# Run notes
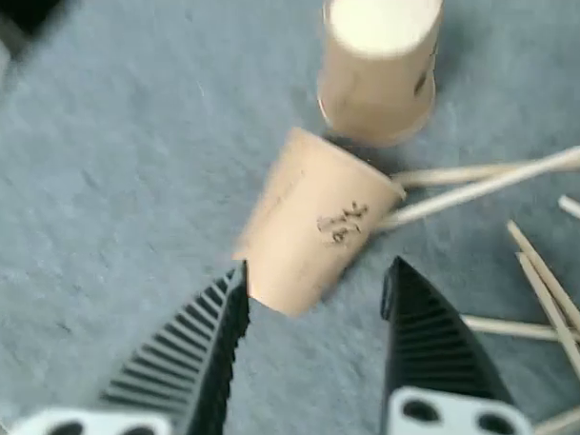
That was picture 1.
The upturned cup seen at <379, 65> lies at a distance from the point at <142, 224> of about 17 cm.
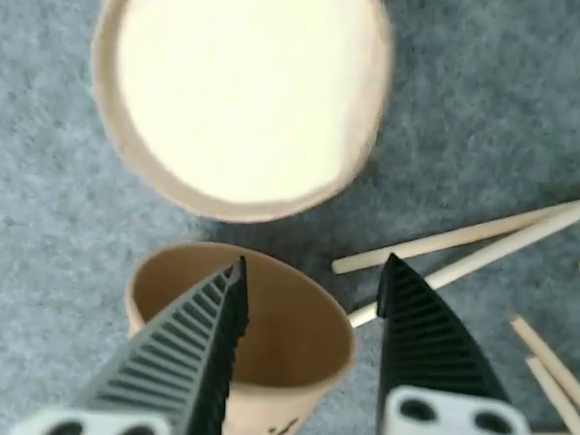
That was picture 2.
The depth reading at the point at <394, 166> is 16 cm.
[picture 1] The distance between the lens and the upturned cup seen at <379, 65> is 20 cm.
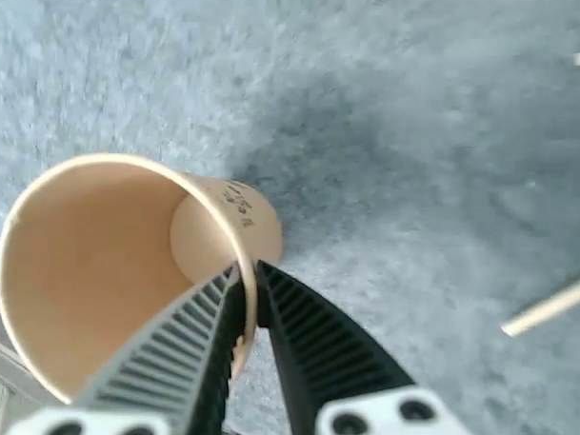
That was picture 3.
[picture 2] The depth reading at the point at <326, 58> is 15 cm.
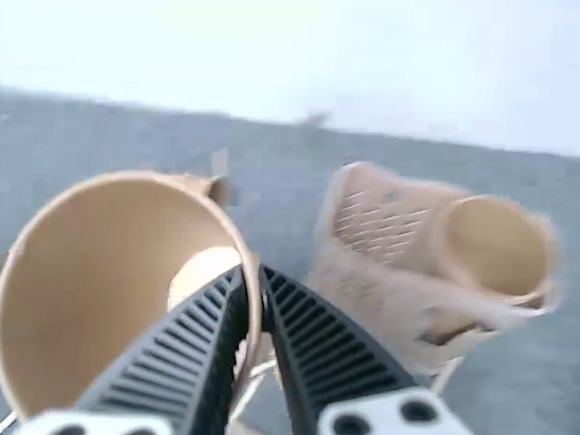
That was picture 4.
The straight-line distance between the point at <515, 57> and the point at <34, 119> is 55 cm.
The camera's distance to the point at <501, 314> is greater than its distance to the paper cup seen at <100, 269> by 10 cm.
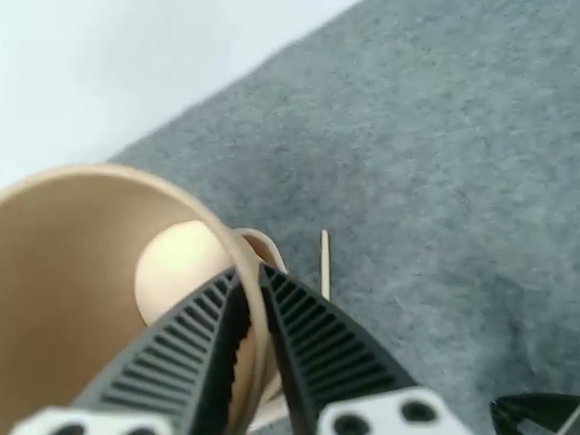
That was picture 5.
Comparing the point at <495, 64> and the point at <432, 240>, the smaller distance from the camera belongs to the point at <432, 240>.
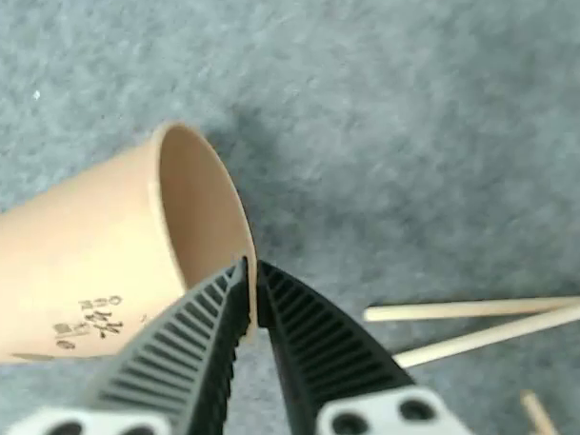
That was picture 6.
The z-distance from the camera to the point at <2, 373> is 19 cm.
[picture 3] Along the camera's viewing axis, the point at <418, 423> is 7 cm out.
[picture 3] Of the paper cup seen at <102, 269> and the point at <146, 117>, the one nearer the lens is the paper cup seen at <102, 269>.
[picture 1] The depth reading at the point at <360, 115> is 24 cm.
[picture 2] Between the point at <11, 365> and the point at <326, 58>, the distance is 18 cm.
